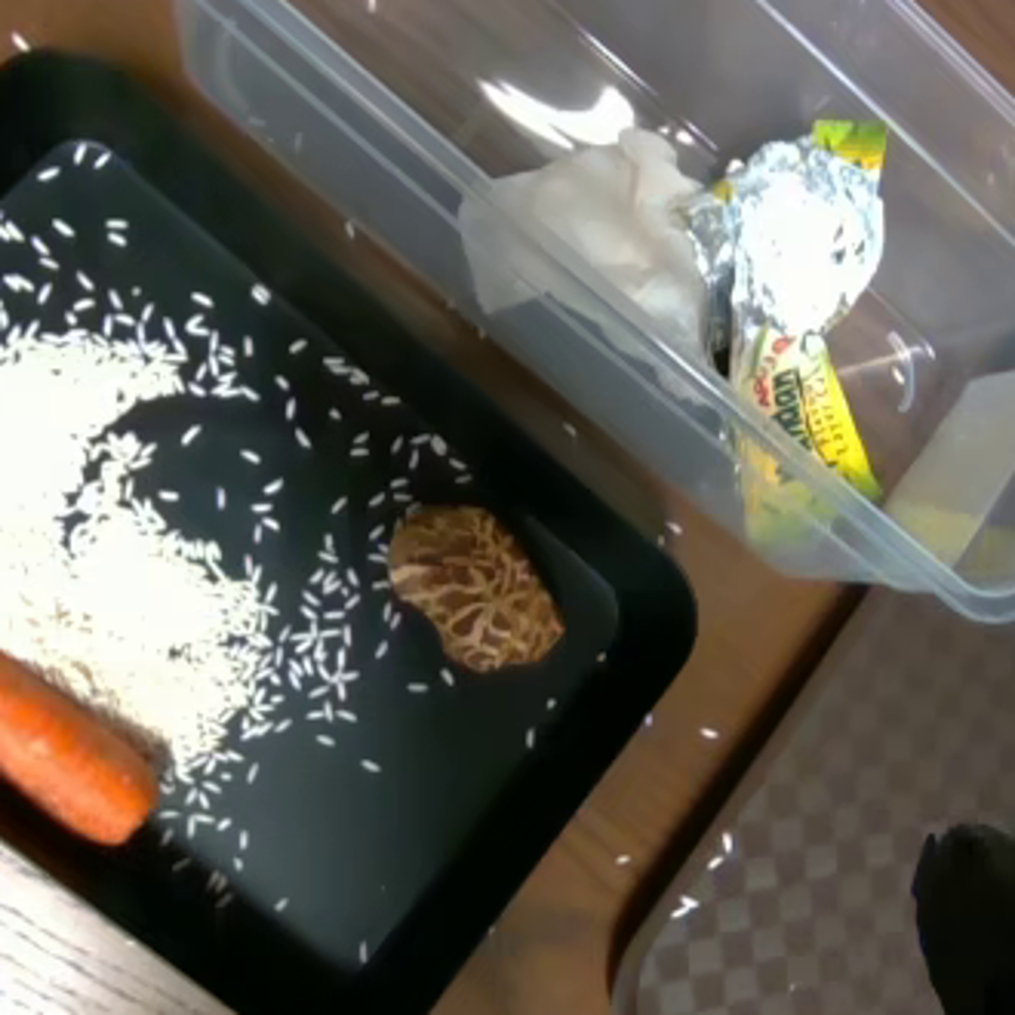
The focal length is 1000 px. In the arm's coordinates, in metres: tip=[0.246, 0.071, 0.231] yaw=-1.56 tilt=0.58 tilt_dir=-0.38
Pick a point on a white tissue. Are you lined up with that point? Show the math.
White tissue: at (604, 198)
Spot straight below the gripper: (268, 684)
Error right in the picture: about 0.109 m
Error up in the picture: about 0.165 m
Picture right, in the arm's axes = (cos(yaw), sin(yaw)) = (cos(-1.56), sin(-1.56)) = (0.011, -1.000)
Picture up, in the arm's axes = (-sin(yaw), cos(yaw)) = (1.000, 0.011)
Move = error right * picture right + error up * picture up = 0.109 * (0.011, -1.000) + 0.165 * (1.000, 0.011) = (0.166, -0.107) m
Target = tip + move = (0.246, 0.071) + (0.166, -0.107) = (0.412, -0.036) m
Length of the move = sqrt(0.166^2 + (-0.107)^2) = 0.197 m
Lined up (within 0.02 m)? 0.197 >= 0.02, so no
